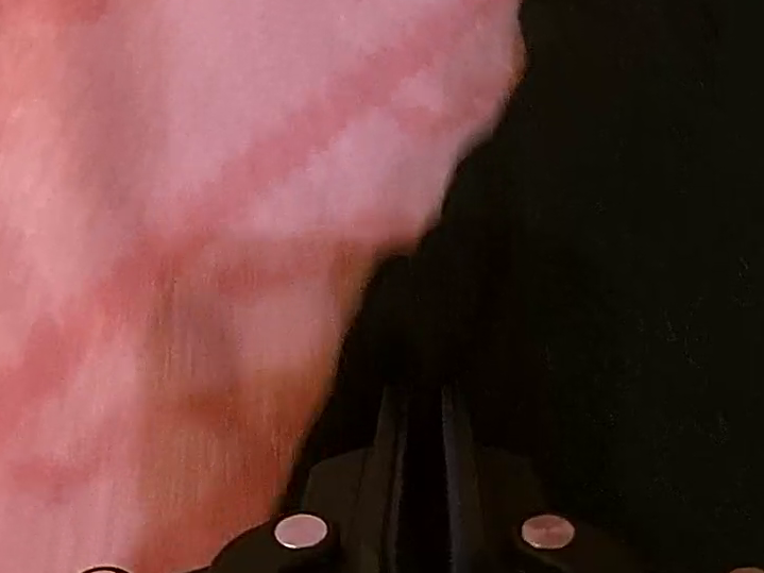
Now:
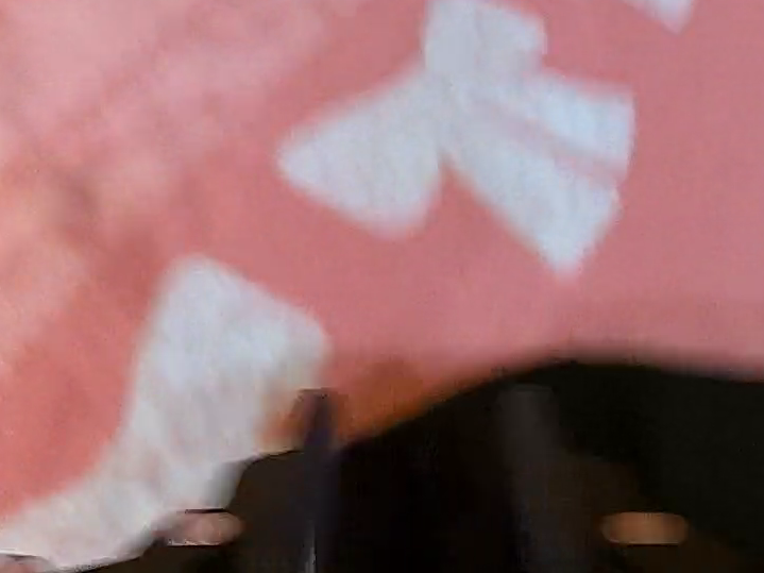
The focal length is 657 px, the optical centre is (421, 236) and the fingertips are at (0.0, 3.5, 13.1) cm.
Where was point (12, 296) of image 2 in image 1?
[108, 481]
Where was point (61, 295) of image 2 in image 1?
[181, 492]
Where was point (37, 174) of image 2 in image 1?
[146, 294]
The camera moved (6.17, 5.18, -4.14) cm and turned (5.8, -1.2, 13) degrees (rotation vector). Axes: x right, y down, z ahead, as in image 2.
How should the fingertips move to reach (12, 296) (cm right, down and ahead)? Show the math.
Match in image 1: (108, 481)
Lens distortion: large, but it has little effect on this depth
With the camera's turn undone = (108, 481) rotated by (-5.8, 1.2, -13) degrees = (183, 624)
Parallax in y = 624 - 296 = 328 px
Pixels from centre = 624 - 236 = 388 px
Depth = (focal length * move down - pixels from centre * move ahead) / parallax = (657 * 5.18 - 388 * (-4.14)) / 328 = (3403.26 - (-1606.32)) / 328 = 5009.58 / 328 = 15.3 cm
Right of the camera ~ -11.1 cm
Down from the camera ~ 1.6 cm
From the fingertips = (right, down, depth) - fingertips = (-11.1, 1.6, 15.3) - (0.0, 3.5, 13.1) = (-11.1, -1.9, 2.2) cm
Between the fingers? no
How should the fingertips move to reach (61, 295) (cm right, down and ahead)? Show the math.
Match in image 1: (181, 492)
Lens distortion: large, but it has little effect on this depth
With the camera's turn undone = (181, 492) rotated by (-5.8, 1.2, -13) degrees = (259, 619)
Parallax in y = 619 - 295 = 324 px
Pixels from centre = 619 - 236 = 383 px
Depth = (focal length * move down - pixels from centre * move ahead) / parallax = (657 * 5.18 - 383 * (-4.14)) / 324 = (3403.26 - (-1585.62)) / 324 = 4988.88 / 324 = 15.4 cm
Right of the camera ~ -9.5 cm
Down from the camera ~ 1.5 cm
From the fingertips = (right, down, depth) - fingertips = (-9.5, 1.5, 15.4) - (0.0, 3.5, 13.1) = (-9.5, -2.0, 2.3) cm
Between the fingers? no
